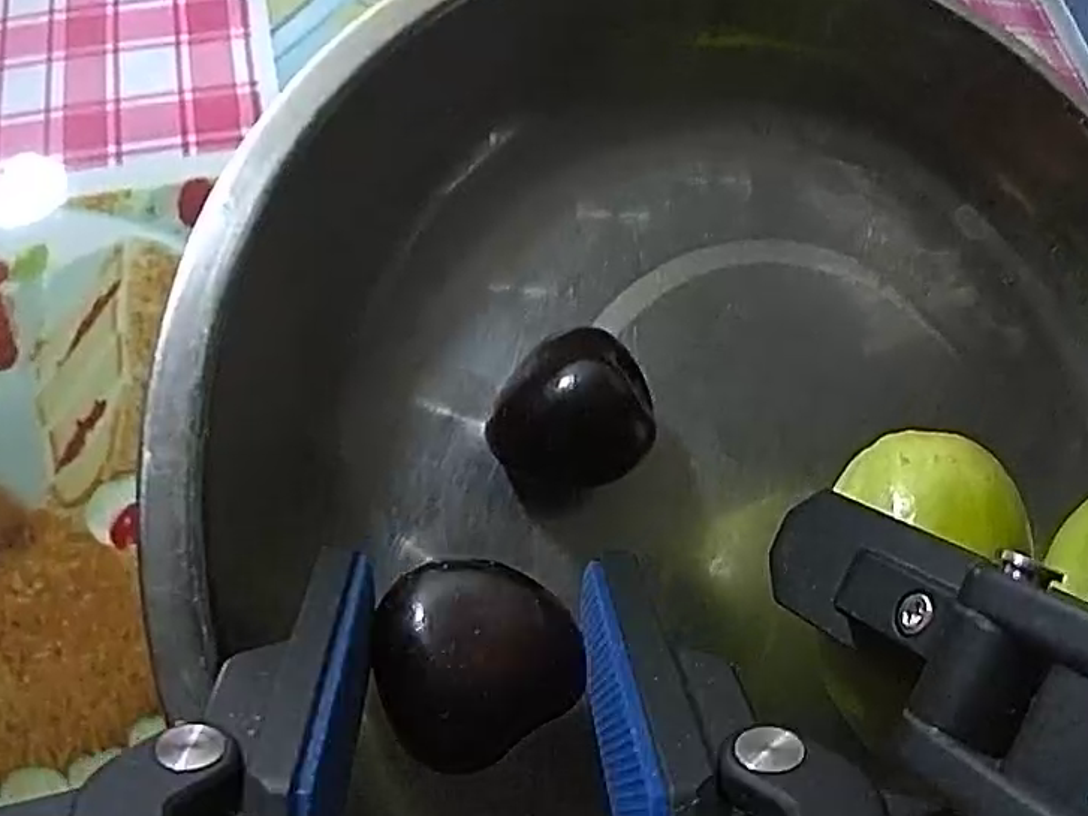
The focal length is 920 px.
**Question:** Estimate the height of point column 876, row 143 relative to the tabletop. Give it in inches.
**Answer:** 0.0 inches.

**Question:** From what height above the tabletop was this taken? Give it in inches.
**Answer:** 5.8 inches.

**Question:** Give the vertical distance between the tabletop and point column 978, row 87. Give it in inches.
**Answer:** 0.9 inches.

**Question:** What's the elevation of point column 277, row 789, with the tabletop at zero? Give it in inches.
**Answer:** 2.6 inches.

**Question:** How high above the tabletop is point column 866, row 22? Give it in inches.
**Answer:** 0.9 inches.

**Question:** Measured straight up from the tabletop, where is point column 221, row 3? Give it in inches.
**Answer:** 0.0 inches.

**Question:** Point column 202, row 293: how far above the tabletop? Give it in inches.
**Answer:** 1.3 inches.

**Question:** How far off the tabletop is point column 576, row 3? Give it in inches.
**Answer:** 1.0 inches.

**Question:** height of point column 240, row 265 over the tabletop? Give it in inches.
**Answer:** 1.3 inches.

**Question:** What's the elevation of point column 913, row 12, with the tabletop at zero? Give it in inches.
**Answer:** 1.1 inches.

